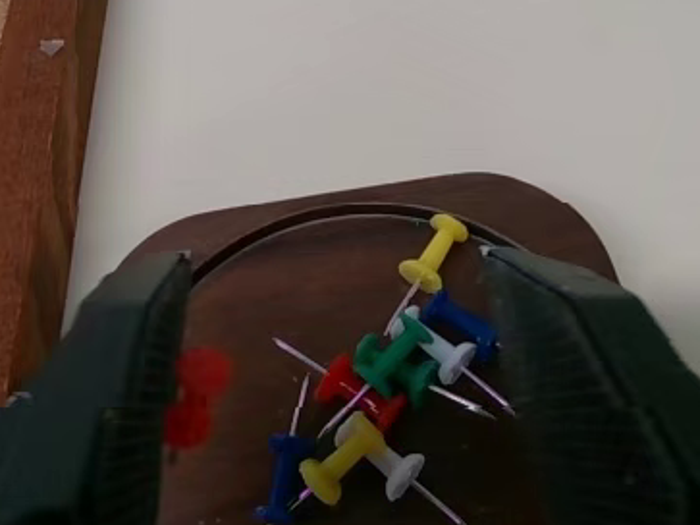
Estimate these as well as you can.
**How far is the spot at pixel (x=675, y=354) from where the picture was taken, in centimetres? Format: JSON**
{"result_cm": 7.6}

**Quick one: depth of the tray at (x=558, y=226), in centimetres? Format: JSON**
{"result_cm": 14.3}

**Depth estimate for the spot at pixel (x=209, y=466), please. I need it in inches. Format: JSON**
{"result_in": 4.9}

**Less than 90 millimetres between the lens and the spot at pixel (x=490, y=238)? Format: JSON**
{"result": false}

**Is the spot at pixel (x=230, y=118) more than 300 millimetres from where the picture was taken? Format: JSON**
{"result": false}

